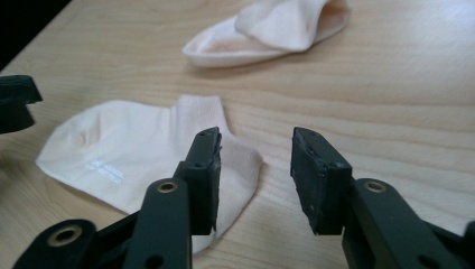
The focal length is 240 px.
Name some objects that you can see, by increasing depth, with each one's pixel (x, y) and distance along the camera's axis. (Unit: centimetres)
- white sock: [263, 29], 17.2 cm
- white sock: [112, 151], 18.1 cm

